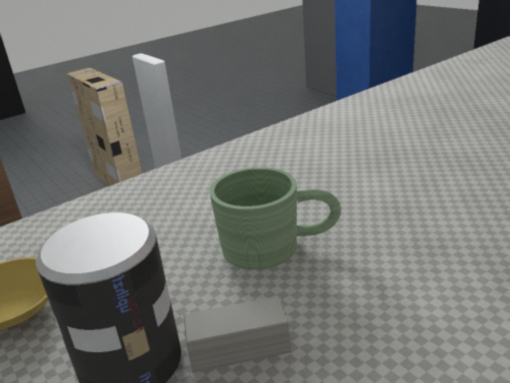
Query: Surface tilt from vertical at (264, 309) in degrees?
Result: 90
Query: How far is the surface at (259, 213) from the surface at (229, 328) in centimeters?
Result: 10.7
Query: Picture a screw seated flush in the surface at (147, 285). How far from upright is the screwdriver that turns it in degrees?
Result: 90
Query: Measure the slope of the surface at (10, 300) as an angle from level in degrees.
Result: 0
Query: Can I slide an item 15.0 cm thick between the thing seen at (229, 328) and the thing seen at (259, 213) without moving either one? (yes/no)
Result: no
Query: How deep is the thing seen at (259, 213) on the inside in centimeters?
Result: 6.2
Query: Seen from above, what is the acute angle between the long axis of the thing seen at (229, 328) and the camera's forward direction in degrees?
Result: 83
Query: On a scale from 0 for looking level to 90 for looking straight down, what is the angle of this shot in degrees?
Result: 29
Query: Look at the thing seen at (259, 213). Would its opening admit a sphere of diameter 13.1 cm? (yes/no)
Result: no
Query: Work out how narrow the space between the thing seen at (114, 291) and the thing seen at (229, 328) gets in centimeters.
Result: 0.6
